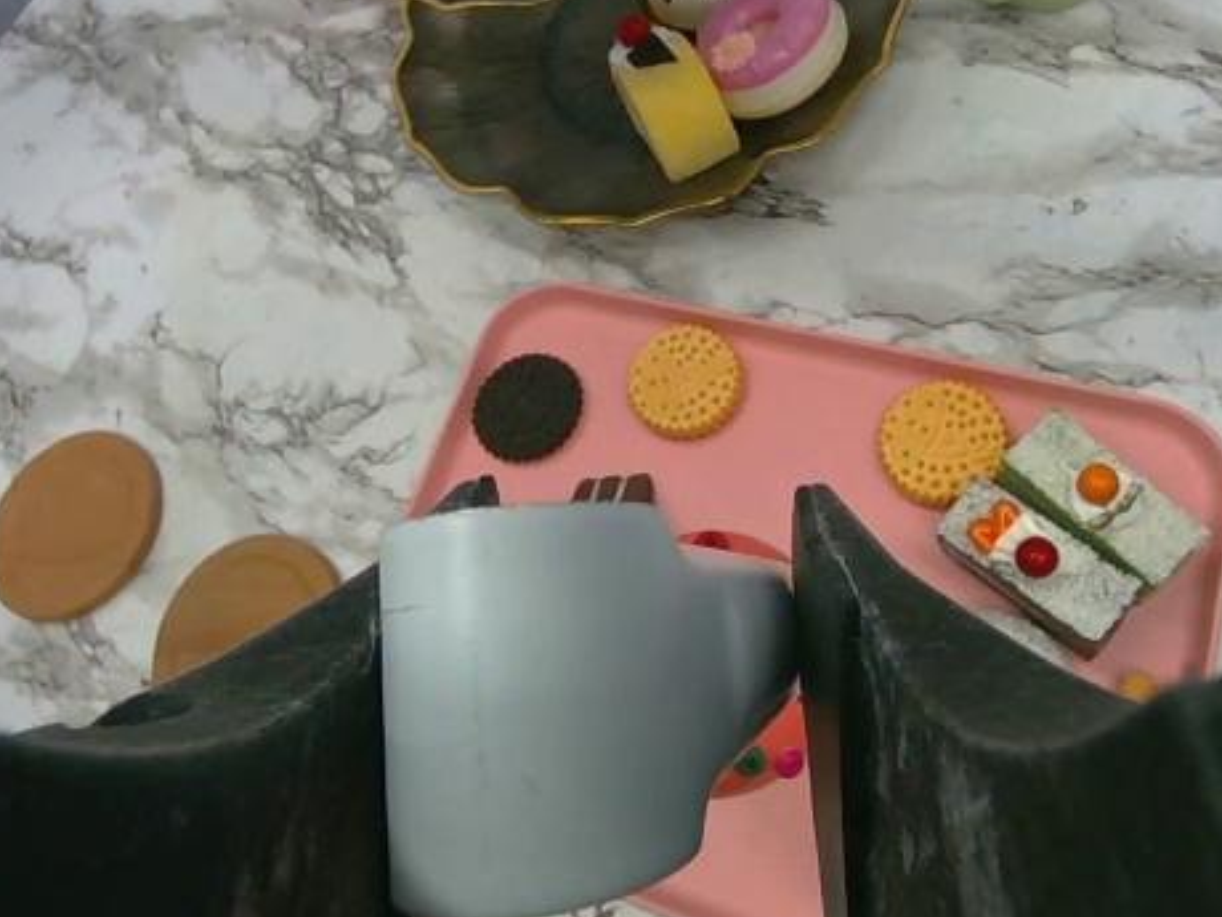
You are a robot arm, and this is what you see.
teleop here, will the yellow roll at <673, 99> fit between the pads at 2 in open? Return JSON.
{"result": true}

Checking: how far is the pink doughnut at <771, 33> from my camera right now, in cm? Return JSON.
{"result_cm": 44.3}

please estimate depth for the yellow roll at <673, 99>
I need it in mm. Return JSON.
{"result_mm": 433}

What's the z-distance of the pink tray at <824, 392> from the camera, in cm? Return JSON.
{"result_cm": 42.0}

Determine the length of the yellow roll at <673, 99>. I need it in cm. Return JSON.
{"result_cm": 7.1}

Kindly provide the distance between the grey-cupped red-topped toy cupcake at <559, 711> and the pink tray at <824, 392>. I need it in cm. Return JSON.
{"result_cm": 34.3}

